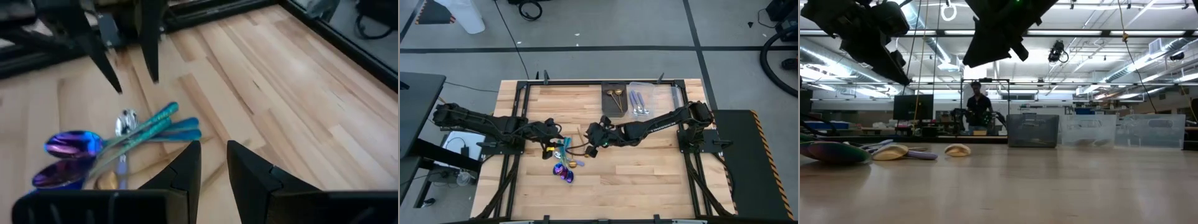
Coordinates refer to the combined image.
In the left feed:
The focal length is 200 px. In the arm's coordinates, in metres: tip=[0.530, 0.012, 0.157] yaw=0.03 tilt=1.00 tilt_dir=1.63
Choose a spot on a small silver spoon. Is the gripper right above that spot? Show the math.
Small silver spoon: pixel (127, 118)
Spot straight below the gripper: (212, 210)
Error right in the picture ~ -0.122 m
Error up in the picture ~ 0.124 m
Picture right, in the arm's axes = (cos(yaw), sin(yaw)) = (cos(0.03), sin(0.03)) = (1.000, 0.030)
Picture up, in the arm's axes = (-sin(yaw), cos(yaw)) = (-0.030, 1.000)
Move = error right * picture right + error up * picture up = -0.122 * (1.000, 0.030) + 0.124 * (-0.030, 1.000) = (-0.126, 0.120) m
Target = tip + move = (0.530, 0.012) + (-0.126, 0.120) = (0.404, 0.132) m
Distance to move = sqrt((-0.126)**2 + 0.120**2) = 0.174 m
Lined up (within 0.02 m)? 0.174 >= 0.02, so no
